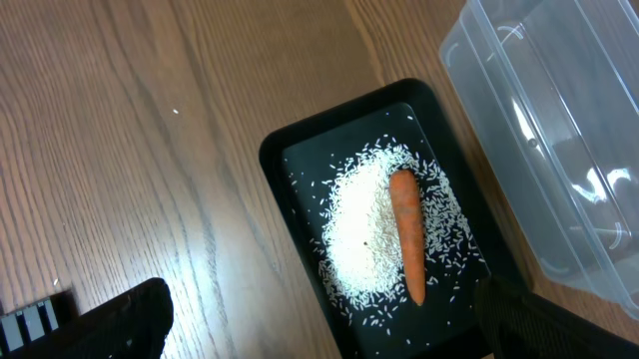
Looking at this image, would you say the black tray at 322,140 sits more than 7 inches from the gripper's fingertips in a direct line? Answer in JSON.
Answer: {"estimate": true}
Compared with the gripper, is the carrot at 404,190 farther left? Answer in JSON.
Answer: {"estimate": false}
